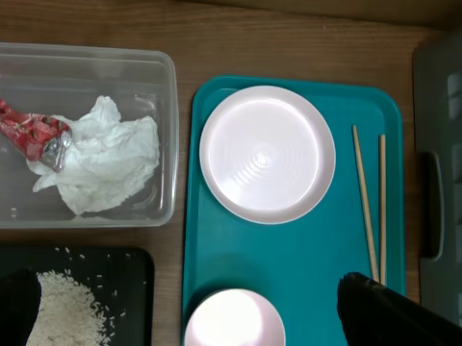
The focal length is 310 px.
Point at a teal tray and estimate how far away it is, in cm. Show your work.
Pixel: (287, 260)
Edge pixels: (187, 207), (403, 216)
Span in pixels = sqrt((403 - 187)^2 + (216 - 207)^2) = 216 px
Real span ≈ 30.6 cm
Depth = focal length * real span / span in pixels = 310 * 30.6 / 216 = 43.9 cm
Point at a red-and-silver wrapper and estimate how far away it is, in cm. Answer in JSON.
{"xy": [38, 134], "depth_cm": 35.6}
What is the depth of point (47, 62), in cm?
34.6
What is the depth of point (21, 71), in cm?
38.1
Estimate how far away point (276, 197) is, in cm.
42.9
